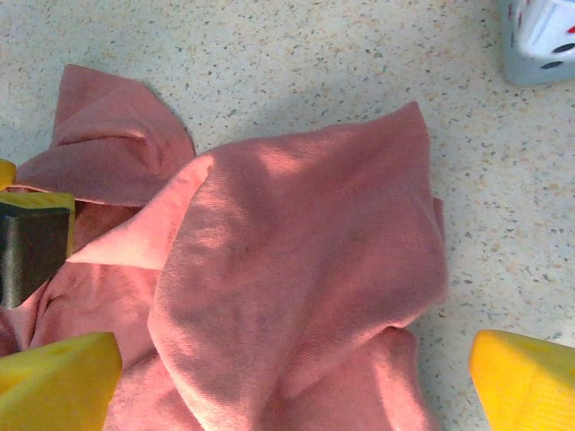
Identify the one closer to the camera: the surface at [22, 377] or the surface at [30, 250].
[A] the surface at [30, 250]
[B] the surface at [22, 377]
B

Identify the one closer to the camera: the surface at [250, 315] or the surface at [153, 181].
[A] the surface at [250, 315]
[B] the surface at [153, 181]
A

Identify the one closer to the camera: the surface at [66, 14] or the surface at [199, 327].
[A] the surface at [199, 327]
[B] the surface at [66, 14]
A

